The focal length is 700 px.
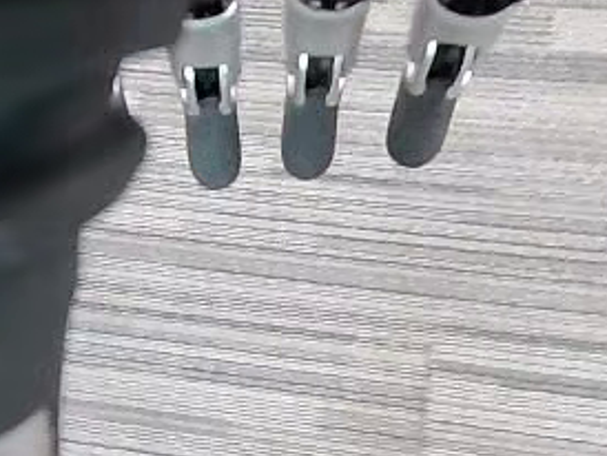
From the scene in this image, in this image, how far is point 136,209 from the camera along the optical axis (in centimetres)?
63.2

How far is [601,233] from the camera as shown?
64.3cm

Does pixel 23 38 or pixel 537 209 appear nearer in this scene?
pixel 23 38

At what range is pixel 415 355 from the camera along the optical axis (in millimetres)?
602

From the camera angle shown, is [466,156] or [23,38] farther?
[466,156]

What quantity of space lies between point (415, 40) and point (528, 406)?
0.50 meters

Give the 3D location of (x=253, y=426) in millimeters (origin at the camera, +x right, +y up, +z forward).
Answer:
(-40, -166, 576)

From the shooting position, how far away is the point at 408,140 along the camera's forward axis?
0.20 meters

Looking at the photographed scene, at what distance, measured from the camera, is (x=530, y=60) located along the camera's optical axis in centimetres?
68.3

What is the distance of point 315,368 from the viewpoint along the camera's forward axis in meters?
0.59

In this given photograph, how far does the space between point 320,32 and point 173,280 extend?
466 mm

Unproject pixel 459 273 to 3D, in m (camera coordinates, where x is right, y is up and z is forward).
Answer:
(0.128, -0.041, 0.623)

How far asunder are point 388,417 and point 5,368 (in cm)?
55.9

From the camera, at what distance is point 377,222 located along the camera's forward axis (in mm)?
633

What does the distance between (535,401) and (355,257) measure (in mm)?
187

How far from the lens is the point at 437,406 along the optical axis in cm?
59.4

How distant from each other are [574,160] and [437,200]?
0.12m

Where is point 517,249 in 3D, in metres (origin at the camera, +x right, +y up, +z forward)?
(0.174, -0.022, 0.632)

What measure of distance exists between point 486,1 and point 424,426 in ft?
1.62

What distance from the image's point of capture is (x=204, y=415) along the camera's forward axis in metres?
0.57
